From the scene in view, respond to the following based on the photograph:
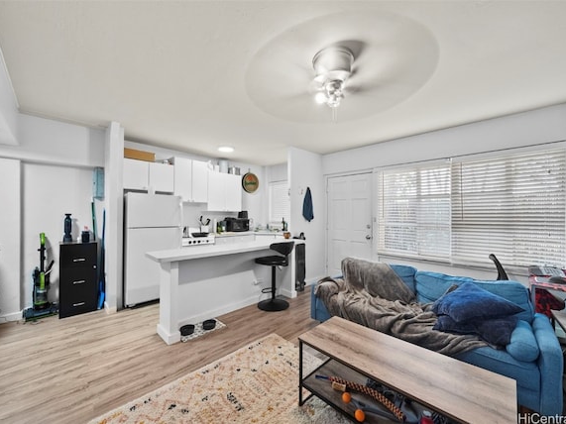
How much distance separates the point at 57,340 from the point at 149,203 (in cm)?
184

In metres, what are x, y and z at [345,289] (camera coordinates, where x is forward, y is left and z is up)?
(2.84, -0.74, -0.92)

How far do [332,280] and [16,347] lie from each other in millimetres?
3330

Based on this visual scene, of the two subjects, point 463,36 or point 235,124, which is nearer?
point 463,36

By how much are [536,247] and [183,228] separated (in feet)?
17.1

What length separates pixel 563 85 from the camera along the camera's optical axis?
7.37 feet

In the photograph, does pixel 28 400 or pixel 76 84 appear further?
pixel 76 84

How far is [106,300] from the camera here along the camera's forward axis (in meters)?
3.28

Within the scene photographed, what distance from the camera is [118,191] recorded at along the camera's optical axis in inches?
133

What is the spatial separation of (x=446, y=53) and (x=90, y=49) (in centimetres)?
264

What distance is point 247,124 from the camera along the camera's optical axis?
128 inches

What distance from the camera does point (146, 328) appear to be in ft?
9.19

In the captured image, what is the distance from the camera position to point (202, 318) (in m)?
2.96

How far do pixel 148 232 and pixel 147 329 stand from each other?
4.51 ft

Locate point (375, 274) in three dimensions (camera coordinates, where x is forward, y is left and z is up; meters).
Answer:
(2.80, -1.07, -0.73)

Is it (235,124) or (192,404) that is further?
(235,124)

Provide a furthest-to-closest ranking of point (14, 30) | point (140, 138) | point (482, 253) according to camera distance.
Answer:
point (140, 138), point (482, 253), point (14, 30)

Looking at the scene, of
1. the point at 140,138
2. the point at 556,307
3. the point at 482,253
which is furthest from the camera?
the point at 140,138

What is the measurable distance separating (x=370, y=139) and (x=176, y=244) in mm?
3557

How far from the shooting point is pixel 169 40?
1.68 metres

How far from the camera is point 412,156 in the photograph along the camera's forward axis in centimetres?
374

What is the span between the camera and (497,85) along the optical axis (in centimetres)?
224

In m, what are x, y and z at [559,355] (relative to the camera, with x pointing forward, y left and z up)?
(1.47, -1.69, -0.88)
